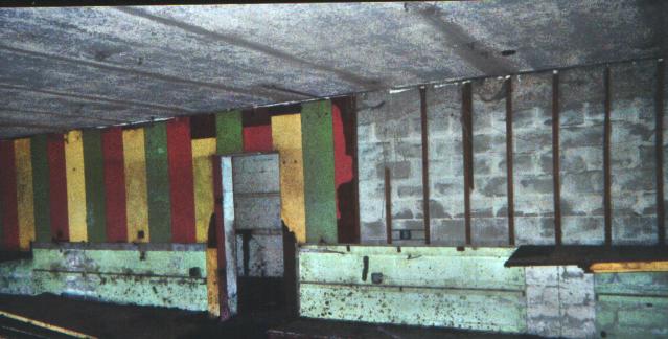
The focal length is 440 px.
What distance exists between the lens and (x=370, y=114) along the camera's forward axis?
4434 millimetres

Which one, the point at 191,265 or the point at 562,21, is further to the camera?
the point at 191,265

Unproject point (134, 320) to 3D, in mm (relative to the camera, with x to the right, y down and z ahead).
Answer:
(-2310, 1747, 5066)

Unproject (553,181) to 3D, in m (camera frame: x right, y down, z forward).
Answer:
(1.91, 0.10, 3.82)

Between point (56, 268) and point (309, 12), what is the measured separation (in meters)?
5.92

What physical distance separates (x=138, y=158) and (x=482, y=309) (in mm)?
4454

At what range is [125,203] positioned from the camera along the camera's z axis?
5.77 meters

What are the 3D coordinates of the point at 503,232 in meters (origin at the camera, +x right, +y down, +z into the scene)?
(1.54, 0.57, 3.97)

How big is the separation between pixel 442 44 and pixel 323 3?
110 cm

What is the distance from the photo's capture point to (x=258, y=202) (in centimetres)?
615

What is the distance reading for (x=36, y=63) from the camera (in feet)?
9.33

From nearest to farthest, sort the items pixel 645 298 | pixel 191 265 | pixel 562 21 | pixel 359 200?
1. pixel 562 21
2. pixel 645 298
3. pixel 359 200
4. pixel 191 265

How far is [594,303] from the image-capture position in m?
3.68

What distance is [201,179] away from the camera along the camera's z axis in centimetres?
531

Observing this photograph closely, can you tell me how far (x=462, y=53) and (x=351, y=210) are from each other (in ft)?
6.70

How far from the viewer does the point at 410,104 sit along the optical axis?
14.0 ft

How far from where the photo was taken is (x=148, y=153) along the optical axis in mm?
5590

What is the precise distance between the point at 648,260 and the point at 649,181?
0.99 m

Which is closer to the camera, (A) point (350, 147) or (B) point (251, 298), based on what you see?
(A) point (350, 147)

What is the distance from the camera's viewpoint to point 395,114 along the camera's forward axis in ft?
14.3

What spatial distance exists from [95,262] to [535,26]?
5.93 metres

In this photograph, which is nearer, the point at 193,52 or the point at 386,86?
the point at 193,52

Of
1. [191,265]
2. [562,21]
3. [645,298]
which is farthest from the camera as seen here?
[191,265]
